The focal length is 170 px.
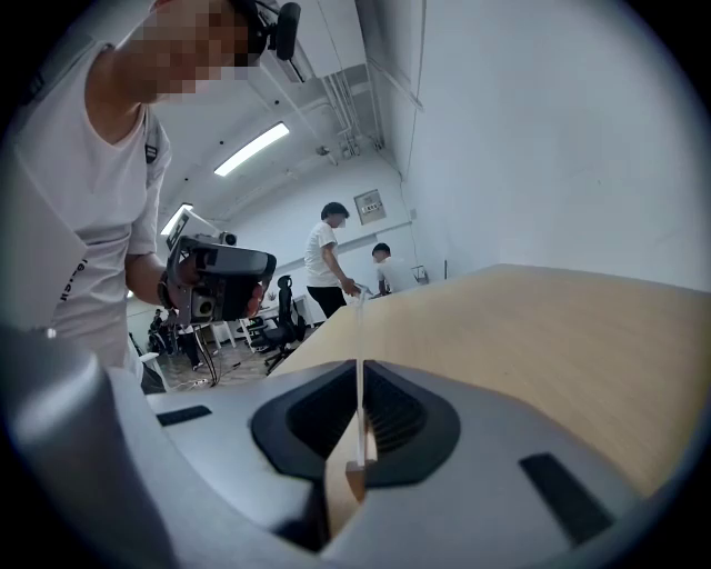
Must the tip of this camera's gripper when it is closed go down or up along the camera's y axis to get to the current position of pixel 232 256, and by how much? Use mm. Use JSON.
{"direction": "up", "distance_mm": 83}

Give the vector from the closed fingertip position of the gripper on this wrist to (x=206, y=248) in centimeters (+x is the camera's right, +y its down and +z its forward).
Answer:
(-17.2, -9.3, 4.7)

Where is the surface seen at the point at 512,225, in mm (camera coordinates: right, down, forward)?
(725, -274, 611)

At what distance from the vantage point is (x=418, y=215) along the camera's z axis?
2319mm

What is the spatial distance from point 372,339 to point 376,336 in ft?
0.06

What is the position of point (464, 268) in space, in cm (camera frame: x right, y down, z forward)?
(92.7, -12.8, 134.1)

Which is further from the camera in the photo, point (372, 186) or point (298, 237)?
point (298, 237)

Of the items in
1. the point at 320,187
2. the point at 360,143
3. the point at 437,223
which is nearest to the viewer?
the point at 437,223

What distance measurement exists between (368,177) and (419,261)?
1.69 metres

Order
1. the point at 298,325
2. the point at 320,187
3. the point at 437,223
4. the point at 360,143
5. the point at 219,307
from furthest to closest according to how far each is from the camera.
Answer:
1. the point at 320,187
2. the point at 360,143
3. the point at 298,325
4. the point at 437,223
5. the point at 219,307

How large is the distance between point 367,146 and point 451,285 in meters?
2.93

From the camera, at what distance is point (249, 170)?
233.3cm

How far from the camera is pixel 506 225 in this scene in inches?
25.96

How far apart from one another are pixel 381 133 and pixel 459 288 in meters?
2.81

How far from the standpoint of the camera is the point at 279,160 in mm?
2386

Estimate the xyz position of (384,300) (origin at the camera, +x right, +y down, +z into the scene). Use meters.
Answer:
(0.128, 0.090, 0.844)

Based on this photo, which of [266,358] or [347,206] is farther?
[347,206]

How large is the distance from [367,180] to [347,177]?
0.36m

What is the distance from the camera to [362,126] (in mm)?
2000

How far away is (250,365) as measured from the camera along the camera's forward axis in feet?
6.94

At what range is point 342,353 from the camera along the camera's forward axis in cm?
41.1

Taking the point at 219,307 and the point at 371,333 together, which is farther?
the point at 371,333

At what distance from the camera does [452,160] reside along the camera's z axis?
0.90m

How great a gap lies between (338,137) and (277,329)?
2.95m

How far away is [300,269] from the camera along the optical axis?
3200 millimetres

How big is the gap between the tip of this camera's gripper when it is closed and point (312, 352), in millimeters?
404

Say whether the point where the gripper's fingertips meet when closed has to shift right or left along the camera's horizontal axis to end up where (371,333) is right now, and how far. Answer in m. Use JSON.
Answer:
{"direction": "right", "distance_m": 0.042}
